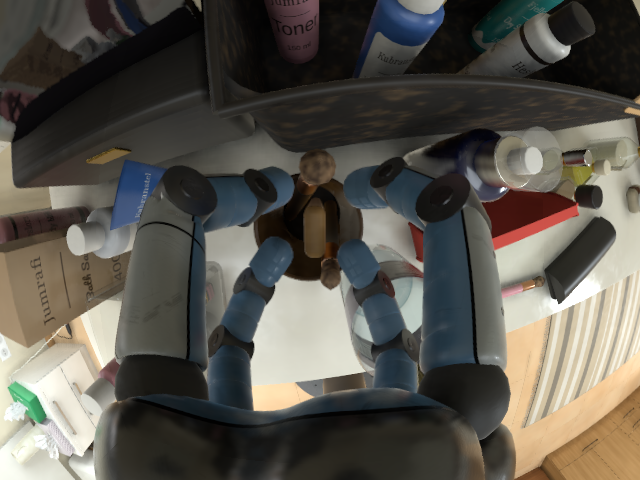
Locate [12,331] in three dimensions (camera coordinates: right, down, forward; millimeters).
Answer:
(-274, 81, 136)

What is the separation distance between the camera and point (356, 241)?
0.145 metres

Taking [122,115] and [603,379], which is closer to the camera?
[122,115]

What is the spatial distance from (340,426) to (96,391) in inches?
10.33

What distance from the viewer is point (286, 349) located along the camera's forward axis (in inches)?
14.10

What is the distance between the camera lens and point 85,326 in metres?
0.355

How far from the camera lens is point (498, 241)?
233 mm

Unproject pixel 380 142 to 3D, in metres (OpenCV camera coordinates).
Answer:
(0.070, -0.113, 0.313)

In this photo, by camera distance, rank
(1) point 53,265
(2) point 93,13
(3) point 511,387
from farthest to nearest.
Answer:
(3) point 511,387 → (1) point 53,265 → (2) point 93,13

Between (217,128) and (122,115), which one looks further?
(217,128)

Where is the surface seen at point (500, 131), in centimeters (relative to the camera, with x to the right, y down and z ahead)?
(24.2, -14.5, 31.0)

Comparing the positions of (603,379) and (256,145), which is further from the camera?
(603,379)

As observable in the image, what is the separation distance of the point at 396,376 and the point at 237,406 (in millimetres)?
63

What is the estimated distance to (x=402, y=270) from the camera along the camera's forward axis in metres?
0.217

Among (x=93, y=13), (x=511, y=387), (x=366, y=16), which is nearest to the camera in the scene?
(x=93, y=13)

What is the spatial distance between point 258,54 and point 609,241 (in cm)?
57.7

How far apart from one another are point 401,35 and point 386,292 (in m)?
0.140

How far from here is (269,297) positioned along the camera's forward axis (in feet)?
0.461

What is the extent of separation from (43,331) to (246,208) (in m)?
0.255

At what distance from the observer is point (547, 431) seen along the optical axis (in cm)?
144.6

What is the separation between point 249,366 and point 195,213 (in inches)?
3.09

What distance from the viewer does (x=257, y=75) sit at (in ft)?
0.776

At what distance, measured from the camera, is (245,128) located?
0.880 ft
